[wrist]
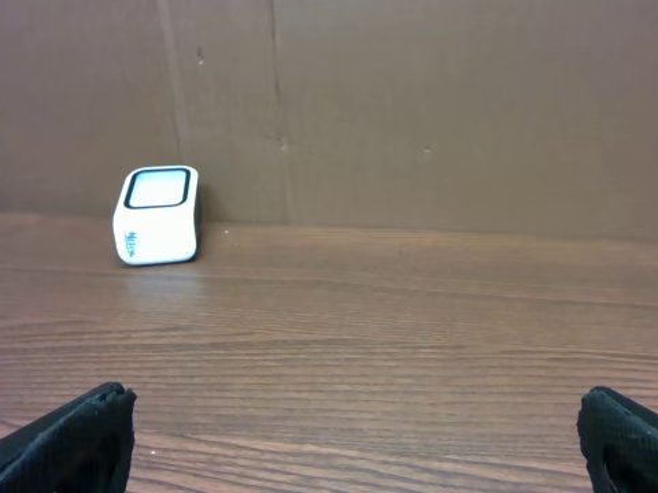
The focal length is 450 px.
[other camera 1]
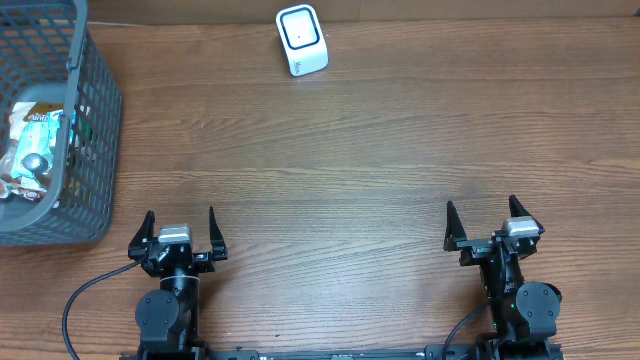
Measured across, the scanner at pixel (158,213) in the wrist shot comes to 4 in.
